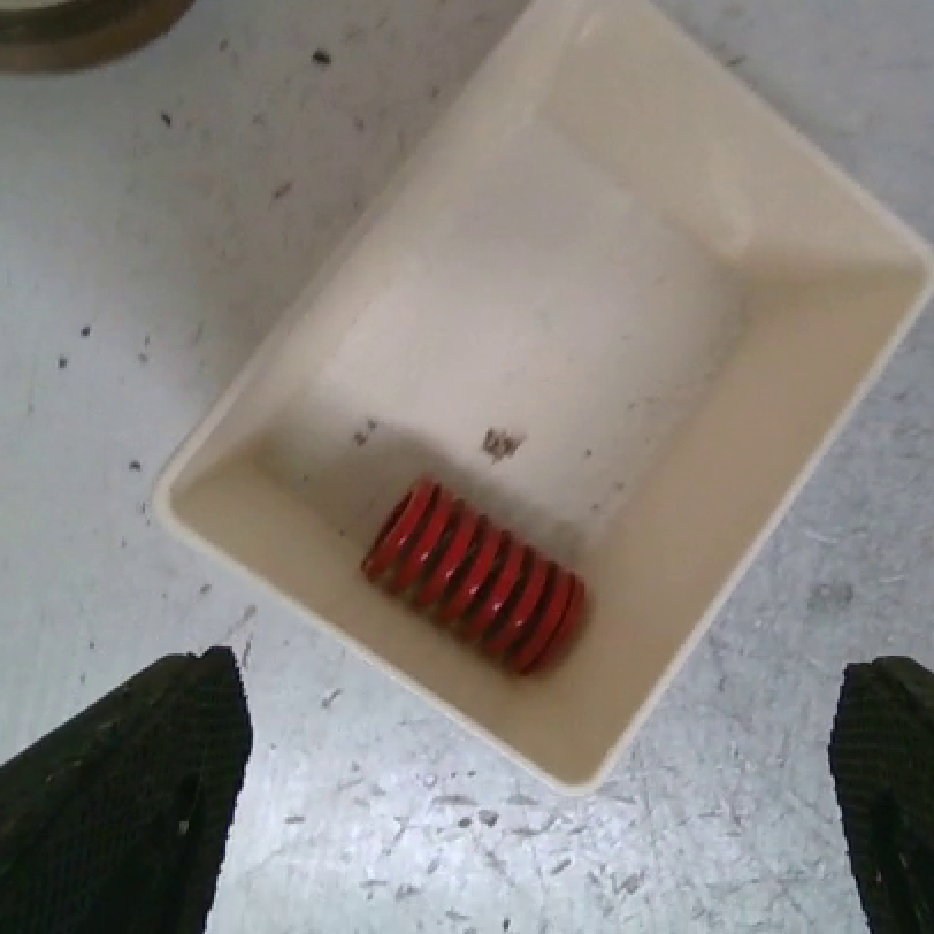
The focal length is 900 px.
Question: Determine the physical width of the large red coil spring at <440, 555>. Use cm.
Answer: 2.8

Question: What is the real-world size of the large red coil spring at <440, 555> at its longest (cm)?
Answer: 5.4

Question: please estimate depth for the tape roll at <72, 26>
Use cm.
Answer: 21.2

